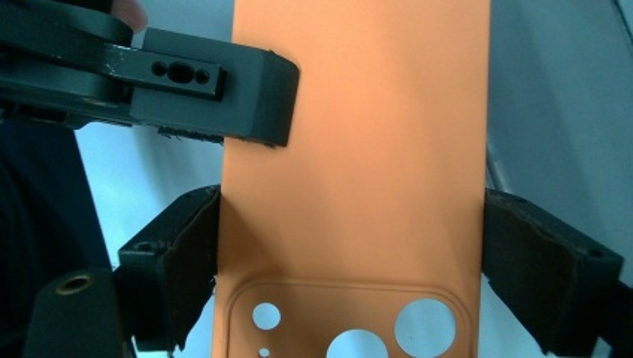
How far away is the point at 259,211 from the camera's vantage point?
0.081 m

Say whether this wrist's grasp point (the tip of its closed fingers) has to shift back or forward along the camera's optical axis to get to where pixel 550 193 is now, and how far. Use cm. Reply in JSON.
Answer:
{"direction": "forward", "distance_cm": 4.8}

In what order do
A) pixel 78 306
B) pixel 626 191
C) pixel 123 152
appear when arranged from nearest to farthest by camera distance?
pixel 78 306, pixel 626 191, pixel 123 152

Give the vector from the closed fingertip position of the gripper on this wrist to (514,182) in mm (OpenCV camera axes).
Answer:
(91, -7, 50)

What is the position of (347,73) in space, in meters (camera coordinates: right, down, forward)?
(0.008, -0.026, 0.081)

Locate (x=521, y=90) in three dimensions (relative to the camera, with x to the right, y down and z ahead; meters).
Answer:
(0.104, -0.045, 0.163)

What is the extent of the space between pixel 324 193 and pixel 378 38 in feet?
0.134

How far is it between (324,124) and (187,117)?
0.035 m

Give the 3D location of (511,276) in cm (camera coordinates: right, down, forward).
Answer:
(4.6, 2.3, 7.5)

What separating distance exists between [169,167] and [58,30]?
0.437ft

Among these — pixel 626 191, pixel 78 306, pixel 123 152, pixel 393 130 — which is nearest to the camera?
pixel 78 306

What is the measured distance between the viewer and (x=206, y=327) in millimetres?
182

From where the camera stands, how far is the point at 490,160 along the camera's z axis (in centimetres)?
16.4

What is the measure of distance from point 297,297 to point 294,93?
0.051m

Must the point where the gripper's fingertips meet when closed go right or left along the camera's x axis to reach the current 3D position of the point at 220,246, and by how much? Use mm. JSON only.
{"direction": "left", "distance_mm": 33}

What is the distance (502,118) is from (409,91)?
110mm

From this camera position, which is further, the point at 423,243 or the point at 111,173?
the point at 111,173

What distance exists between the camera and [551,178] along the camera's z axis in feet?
0.526

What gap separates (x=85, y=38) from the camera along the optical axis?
0.067 m

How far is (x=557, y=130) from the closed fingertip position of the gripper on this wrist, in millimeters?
126

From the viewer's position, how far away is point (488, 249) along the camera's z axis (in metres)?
0.082

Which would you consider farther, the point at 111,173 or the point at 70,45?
the point at 111,173

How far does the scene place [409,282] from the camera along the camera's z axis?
0.267 feet

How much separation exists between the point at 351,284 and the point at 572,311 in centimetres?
4.5

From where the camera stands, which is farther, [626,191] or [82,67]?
[626,191]

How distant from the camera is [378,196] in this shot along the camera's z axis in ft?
0.265

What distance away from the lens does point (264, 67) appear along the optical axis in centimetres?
8.4
